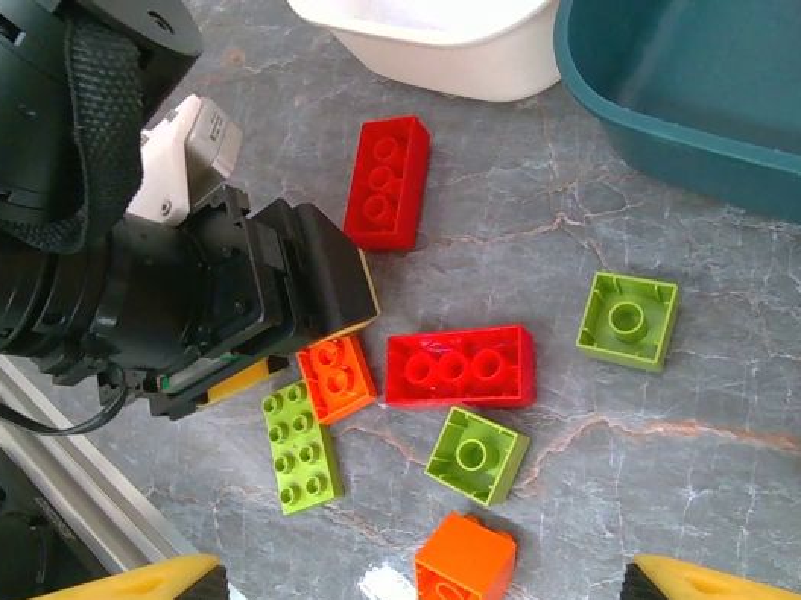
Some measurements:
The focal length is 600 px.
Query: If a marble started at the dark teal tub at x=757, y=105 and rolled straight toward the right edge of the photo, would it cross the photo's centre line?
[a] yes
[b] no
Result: b
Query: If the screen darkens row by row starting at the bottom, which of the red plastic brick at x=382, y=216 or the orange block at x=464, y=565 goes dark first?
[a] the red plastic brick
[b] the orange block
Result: b
